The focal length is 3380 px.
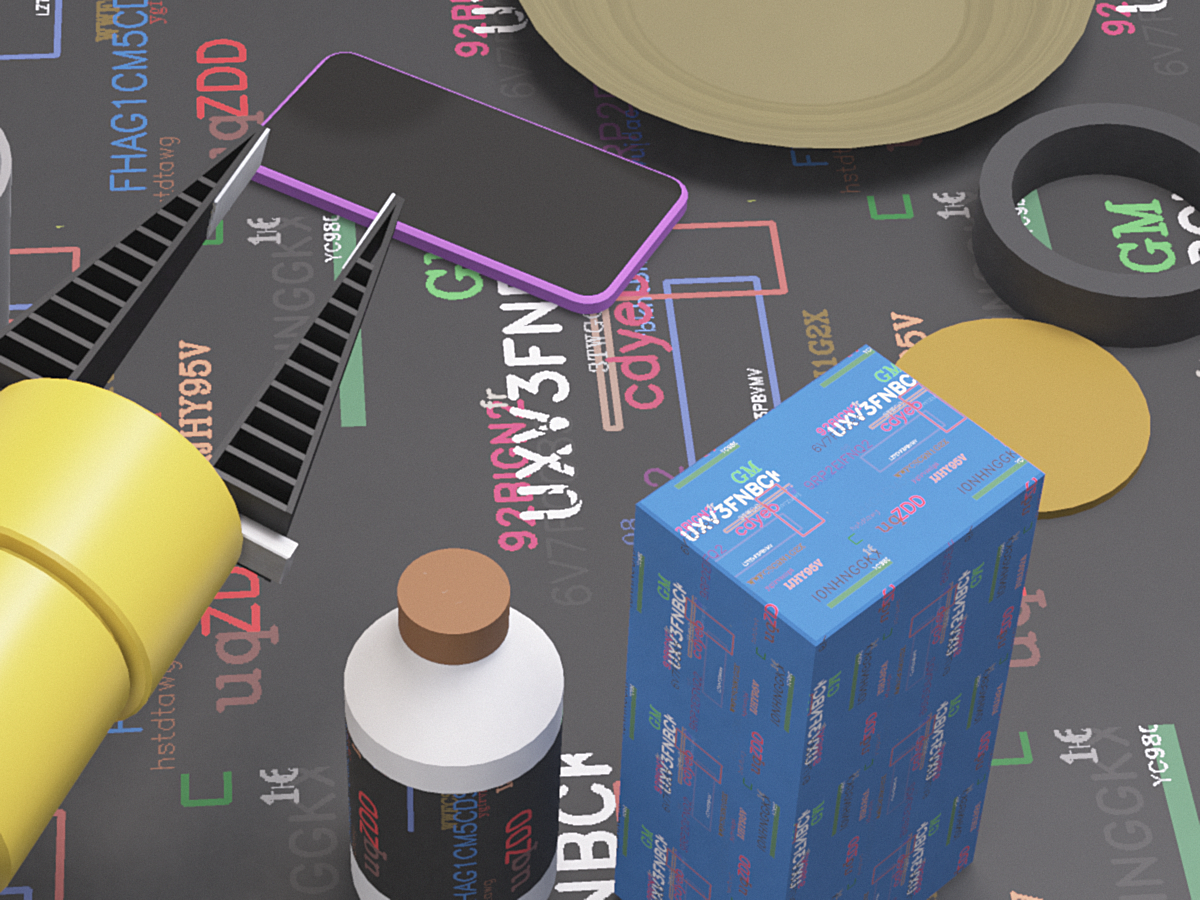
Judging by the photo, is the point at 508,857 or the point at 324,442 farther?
the point at 324,442

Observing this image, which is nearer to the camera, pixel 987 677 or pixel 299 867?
pixel 987 677

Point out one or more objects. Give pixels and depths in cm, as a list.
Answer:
- box (822, 649): 83.2 cm
- bottle (454, 741): 90.4 cm

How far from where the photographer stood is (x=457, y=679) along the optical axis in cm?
90.1

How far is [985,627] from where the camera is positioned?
0.899 meters

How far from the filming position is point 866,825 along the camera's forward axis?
91.7cm

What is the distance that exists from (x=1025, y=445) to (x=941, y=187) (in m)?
0.129

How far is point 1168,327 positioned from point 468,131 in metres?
0.255

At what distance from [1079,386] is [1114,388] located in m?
0.012

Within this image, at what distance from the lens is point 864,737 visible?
882 millimetres

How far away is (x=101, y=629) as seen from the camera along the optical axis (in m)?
0.838

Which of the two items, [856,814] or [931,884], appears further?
[931,884]

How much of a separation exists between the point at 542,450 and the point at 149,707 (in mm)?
161

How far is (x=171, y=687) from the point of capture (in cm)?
102.9

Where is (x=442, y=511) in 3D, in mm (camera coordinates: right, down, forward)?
(-50, 20, 1081)

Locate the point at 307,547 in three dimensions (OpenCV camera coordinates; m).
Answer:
(-0.093, 0.031, 1.069)

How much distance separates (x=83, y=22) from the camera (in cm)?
124.0

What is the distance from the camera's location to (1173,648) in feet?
3.450
